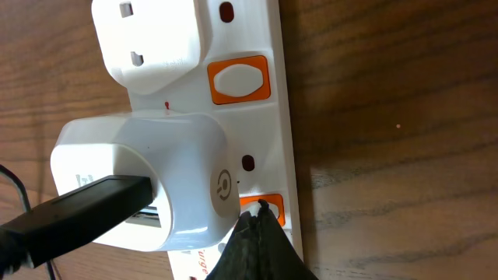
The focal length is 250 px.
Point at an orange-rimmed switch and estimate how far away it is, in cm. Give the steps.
Location: (239, 77)
Edge pixels: (210, 84), (268, 76)
Size in the image = √((268 - 210)² + (84 - 76)²) = 59 px
Real size ≈ 2.2 cm
Depth = focal length × real size / size in the image = 250 × 2.2 / 59 = 9.3 cm
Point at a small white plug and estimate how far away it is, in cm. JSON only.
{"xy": [149, 36], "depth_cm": 9.4}
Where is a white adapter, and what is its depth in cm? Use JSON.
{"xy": [156, 145], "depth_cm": 7.3}
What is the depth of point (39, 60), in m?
0.162
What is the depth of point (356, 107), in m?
0.101
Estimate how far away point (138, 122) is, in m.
0.079
